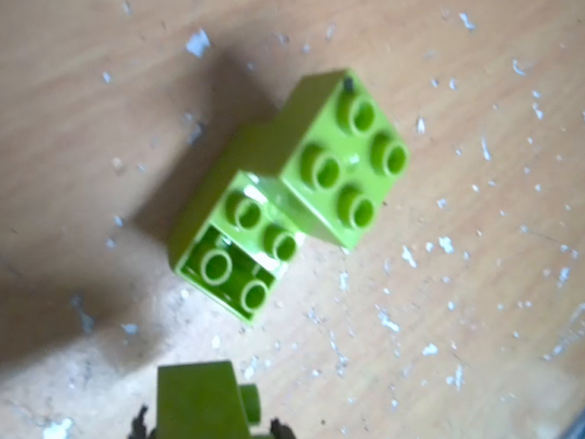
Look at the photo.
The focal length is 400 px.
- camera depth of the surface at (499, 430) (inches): 10.6
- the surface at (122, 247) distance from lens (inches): 4.4
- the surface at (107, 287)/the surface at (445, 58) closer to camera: surface at (107, 287)
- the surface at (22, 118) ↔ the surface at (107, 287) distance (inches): 2.0
